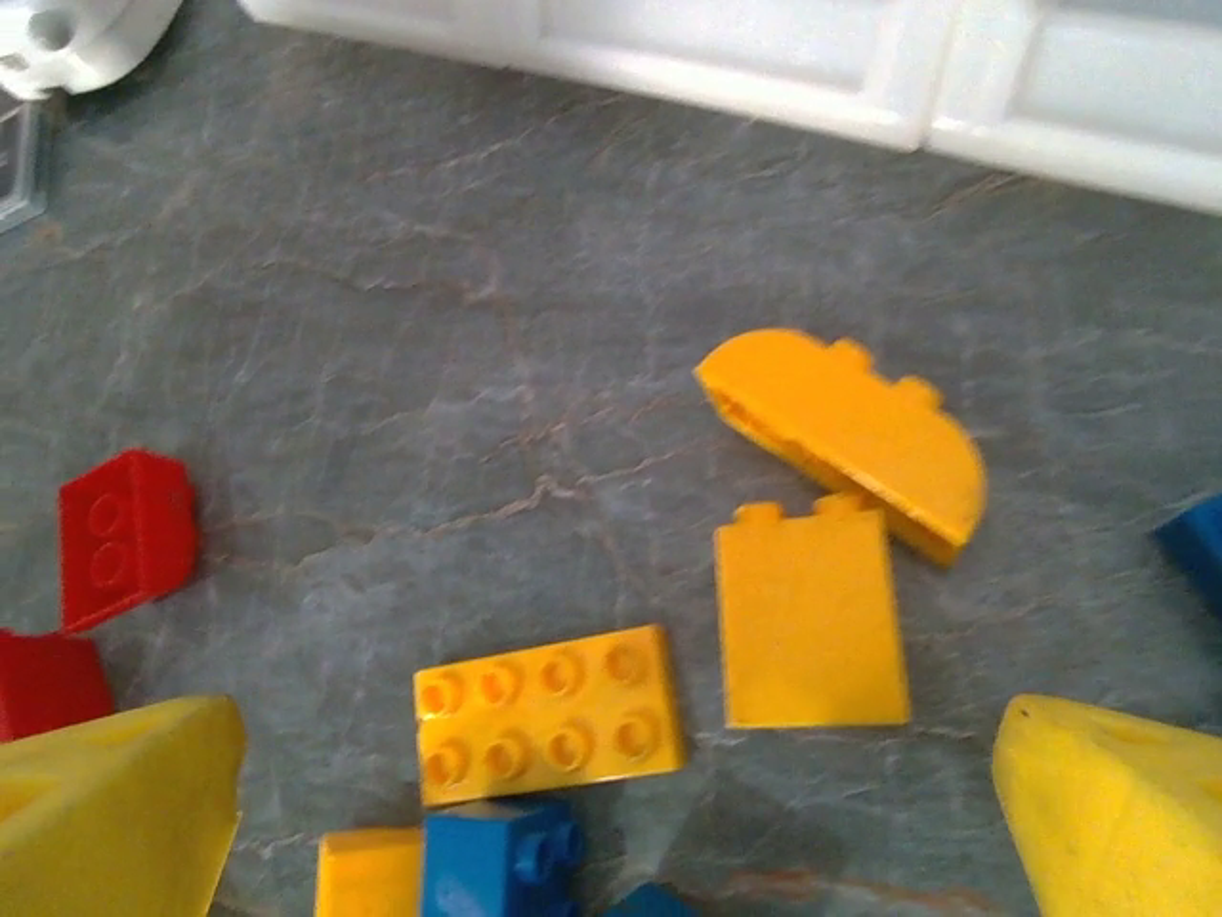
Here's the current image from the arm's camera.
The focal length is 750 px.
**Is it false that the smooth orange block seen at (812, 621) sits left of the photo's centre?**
yes

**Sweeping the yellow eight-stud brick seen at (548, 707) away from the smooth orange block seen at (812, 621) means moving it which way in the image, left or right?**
left

